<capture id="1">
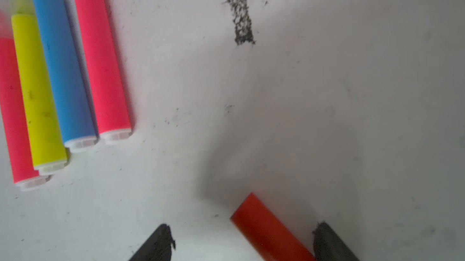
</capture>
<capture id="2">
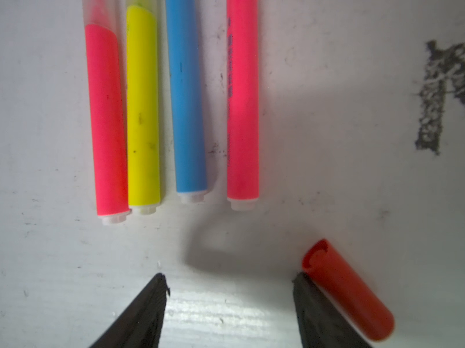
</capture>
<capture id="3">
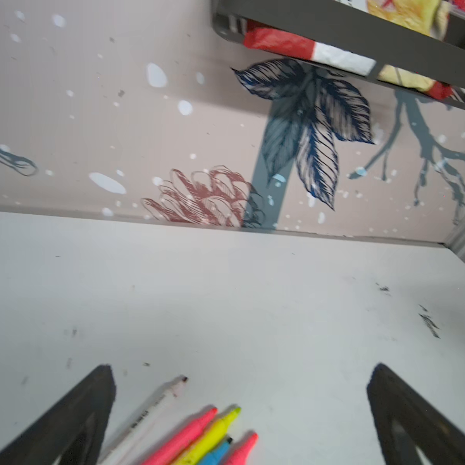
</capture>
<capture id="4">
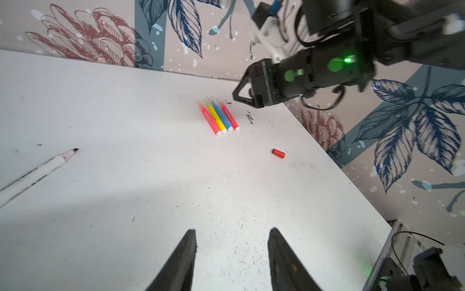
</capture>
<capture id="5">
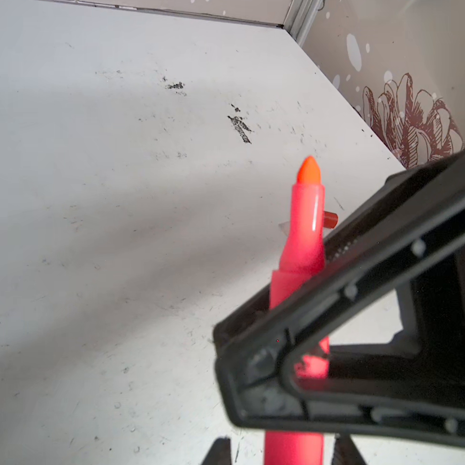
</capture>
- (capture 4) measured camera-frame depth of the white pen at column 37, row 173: 0.231 meters.
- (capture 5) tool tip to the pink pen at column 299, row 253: 0.055 meters.
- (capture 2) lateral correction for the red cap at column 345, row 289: Right.
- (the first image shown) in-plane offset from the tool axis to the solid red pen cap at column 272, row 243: Right by 0.014 meters, down by 0.007 meters.
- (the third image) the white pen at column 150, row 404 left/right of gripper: Left.
